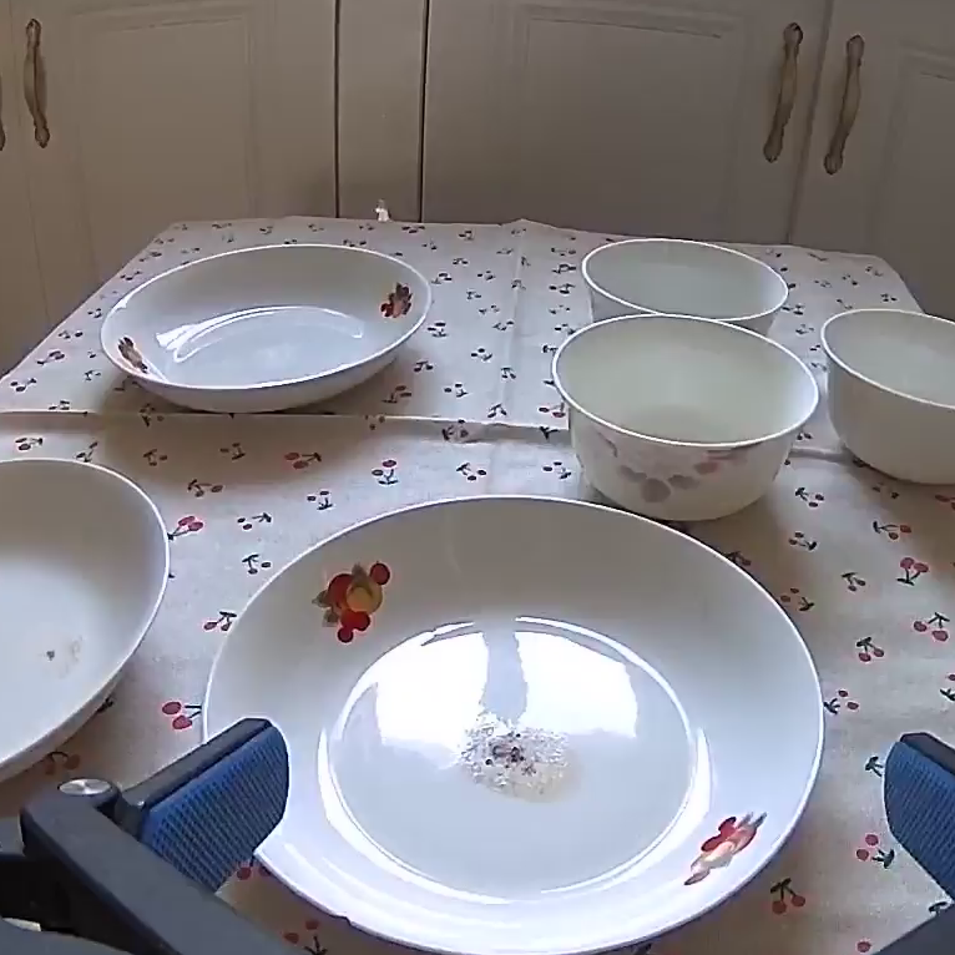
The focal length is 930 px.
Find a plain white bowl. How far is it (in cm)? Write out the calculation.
Pixel: (652, 263)
Opposite edges: (582, 276), (787, 291)
Size in pixels = sqrt((787 - 582)^2 + (291 - 276)^2) = 206 px
Actual size: about 11.1 cm
Distance = focal length * actual size / size in pixels = 930 * 11.1 / 206 = 50.1 cm
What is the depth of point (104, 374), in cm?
46.2
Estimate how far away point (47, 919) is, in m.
0.075
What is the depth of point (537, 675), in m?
0.304
